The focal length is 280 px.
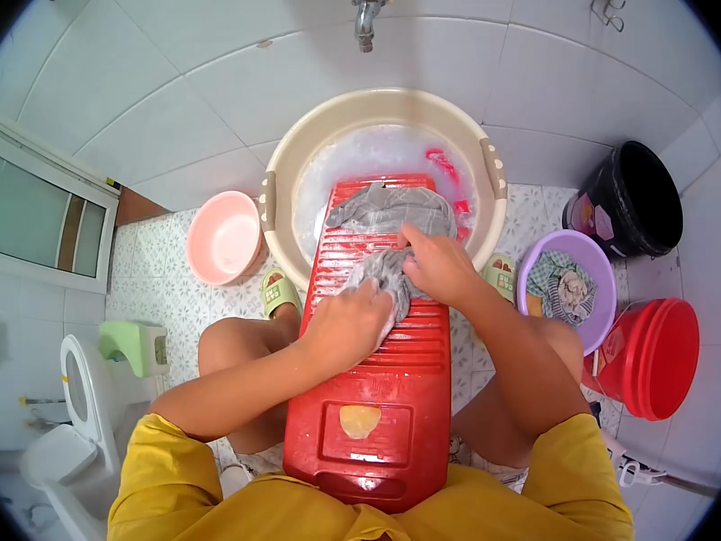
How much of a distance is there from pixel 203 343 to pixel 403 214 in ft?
1.245

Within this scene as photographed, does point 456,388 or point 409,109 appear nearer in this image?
point 409,109

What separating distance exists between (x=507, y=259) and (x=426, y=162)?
1.515 feet

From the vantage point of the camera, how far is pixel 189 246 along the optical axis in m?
0.880

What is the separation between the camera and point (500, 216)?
387 millimetres

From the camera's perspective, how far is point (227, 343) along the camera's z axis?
1.214ft

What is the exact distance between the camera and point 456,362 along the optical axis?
743mm

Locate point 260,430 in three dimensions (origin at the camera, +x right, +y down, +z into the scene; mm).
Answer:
(-167, 268, 387)

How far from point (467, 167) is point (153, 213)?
4.447 feet

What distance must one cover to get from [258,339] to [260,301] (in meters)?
0.512

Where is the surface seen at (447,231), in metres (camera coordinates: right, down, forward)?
(0.139, -0.063, 0.428)

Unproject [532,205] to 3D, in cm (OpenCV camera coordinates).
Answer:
(60.3, -22.7, 81.4)

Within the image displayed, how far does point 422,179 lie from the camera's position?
49.9 cm

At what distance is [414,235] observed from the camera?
0.320 meters

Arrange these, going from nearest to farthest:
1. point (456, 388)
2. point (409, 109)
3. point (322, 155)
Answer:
point (409, 109) < point (322, 155) < point (456, 388)

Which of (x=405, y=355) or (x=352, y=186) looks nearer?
(x=405, y=355)

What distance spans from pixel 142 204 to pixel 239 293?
82.2 cm

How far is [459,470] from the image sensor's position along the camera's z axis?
300 mm

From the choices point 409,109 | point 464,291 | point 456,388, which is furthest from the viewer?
point 456,388

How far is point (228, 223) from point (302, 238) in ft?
1.756

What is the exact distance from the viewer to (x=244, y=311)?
2.945 ft

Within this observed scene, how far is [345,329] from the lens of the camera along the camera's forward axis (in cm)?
27.6

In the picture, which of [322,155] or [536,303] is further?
[536,303]
